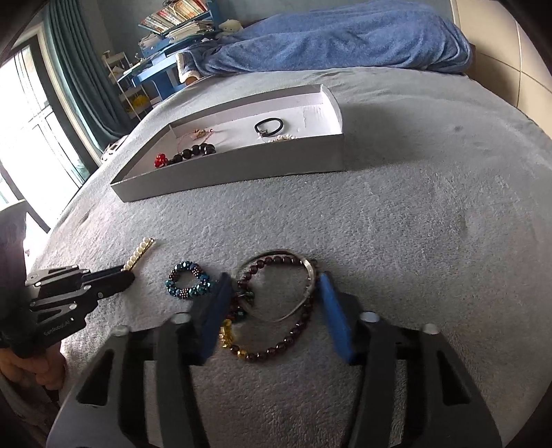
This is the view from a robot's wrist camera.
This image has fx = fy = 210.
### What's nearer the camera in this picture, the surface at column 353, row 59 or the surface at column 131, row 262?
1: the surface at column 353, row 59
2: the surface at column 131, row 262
2

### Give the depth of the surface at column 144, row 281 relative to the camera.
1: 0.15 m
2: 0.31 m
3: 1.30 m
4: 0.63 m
1

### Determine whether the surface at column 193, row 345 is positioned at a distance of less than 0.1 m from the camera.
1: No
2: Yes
2

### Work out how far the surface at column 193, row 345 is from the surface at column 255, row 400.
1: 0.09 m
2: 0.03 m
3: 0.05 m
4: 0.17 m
3

